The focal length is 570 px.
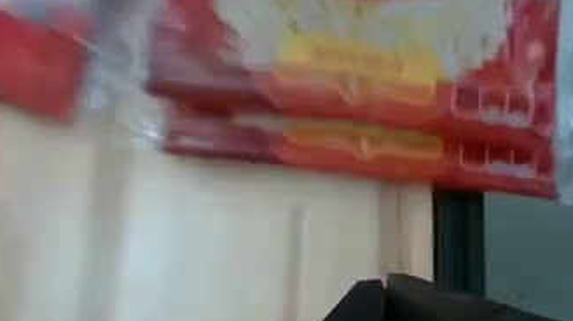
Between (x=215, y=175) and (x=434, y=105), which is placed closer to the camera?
(x=434, y=105)

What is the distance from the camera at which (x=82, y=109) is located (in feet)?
0.878

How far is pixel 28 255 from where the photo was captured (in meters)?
0.244

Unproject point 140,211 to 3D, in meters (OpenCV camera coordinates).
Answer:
(-0.065, 0.023, 0.257)

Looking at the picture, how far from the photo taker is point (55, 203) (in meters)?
0.253

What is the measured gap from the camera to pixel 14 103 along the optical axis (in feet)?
0.852

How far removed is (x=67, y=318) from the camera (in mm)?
238

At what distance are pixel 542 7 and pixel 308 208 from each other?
13.1 centimetres

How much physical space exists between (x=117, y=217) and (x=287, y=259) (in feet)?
0.254

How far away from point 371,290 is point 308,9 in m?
0.148

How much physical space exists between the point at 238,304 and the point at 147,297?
0.039 metres

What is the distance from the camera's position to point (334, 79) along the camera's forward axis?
21.2 cm

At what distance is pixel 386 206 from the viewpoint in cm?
27.3

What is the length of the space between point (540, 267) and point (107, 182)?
0.986 meters

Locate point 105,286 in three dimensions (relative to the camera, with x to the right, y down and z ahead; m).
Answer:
(-0.077, 0.054, 0.244)

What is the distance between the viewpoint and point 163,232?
0.255 meters

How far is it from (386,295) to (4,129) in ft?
0.727

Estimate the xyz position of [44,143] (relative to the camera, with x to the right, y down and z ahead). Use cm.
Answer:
(-10.7, -0.7, 26.1)

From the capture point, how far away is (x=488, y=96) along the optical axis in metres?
0.212
